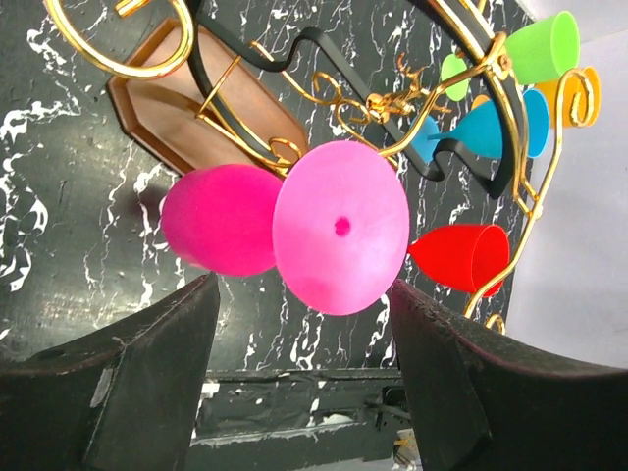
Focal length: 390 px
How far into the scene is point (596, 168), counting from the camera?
74.5cm

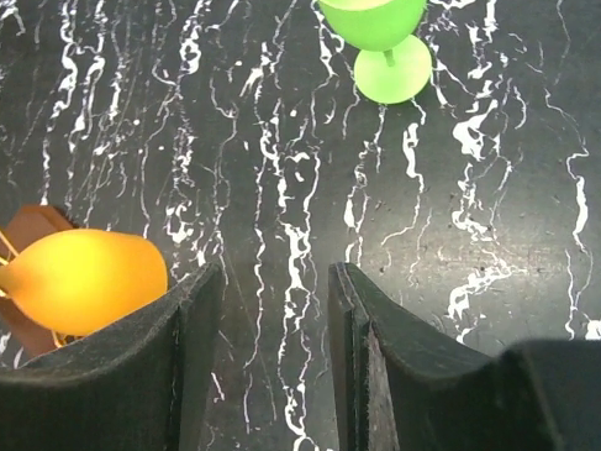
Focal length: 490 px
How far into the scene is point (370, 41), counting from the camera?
35.3cm

